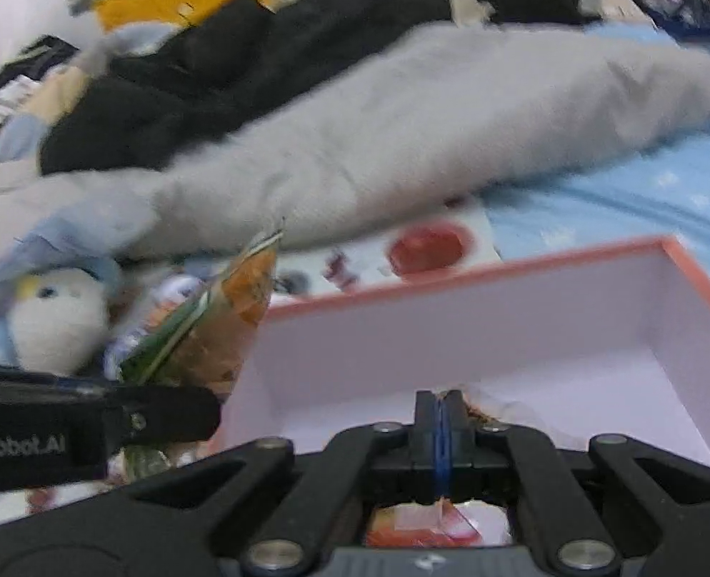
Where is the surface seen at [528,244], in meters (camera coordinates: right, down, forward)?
(0.185, -0.047, 0.547)

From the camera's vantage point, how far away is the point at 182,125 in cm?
69.6

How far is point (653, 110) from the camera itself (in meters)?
0.611

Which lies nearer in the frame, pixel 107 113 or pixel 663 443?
pixel 663 443

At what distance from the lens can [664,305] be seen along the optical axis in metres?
0.367

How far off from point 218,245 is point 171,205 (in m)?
0.076

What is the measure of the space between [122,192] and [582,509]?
539 millimetres

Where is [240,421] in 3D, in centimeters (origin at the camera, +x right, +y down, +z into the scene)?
(-8.0, 9.1, 35.2)

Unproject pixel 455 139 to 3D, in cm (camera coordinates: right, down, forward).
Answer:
(11.0, -16.8, 57.3)

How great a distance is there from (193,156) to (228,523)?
27.61 inches

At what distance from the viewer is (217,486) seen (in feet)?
0.270

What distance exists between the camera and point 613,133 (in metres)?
0.614

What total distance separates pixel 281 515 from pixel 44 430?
0.175ft

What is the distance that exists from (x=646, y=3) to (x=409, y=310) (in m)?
1.785

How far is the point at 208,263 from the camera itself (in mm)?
637

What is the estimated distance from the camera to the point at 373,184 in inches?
23.01

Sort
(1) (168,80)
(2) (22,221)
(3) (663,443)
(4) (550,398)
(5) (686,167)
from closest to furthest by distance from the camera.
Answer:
(3) (663,443), (4) (550,398), (5) (686,167), (2) (22,221), (1) (168,80)

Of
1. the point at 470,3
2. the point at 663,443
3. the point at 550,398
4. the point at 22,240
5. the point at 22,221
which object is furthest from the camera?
the point at 470,3

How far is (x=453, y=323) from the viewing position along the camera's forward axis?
1.283ft

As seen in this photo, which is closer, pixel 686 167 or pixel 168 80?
pixel 686 167

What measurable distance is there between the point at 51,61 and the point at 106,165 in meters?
1.365

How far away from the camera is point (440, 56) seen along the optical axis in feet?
2.444

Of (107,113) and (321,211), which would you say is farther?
(107,113)
